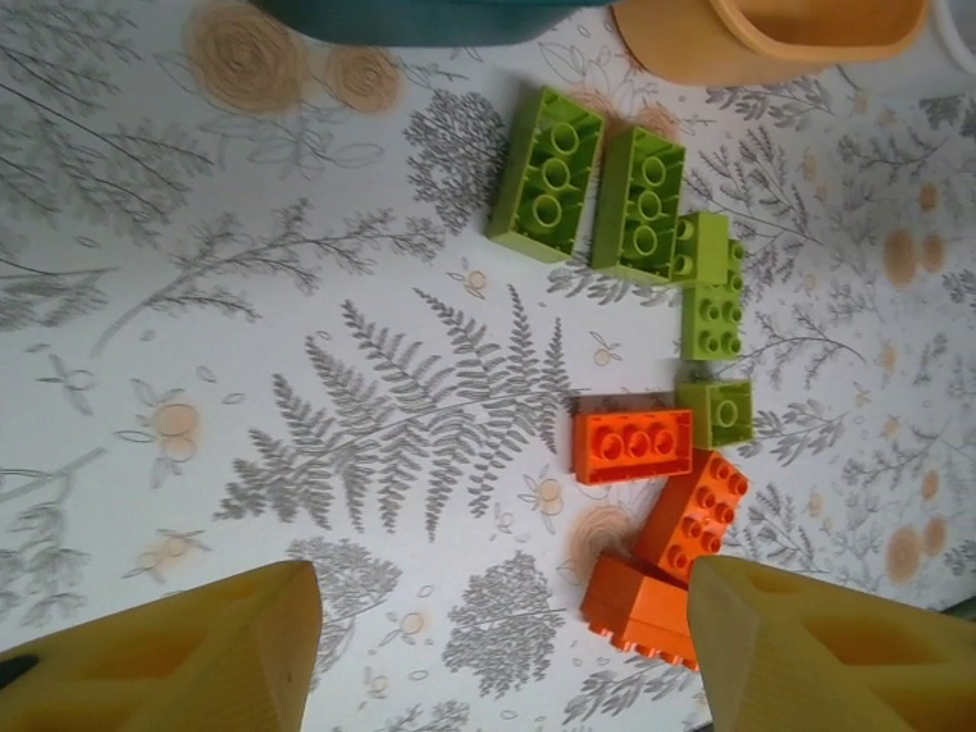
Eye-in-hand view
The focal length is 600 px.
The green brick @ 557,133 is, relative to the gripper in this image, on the right.
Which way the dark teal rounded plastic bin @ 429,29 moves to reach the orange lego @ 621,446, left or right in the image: right.
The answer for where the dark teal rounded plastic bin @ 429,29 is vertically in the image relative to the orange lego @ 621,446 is up.
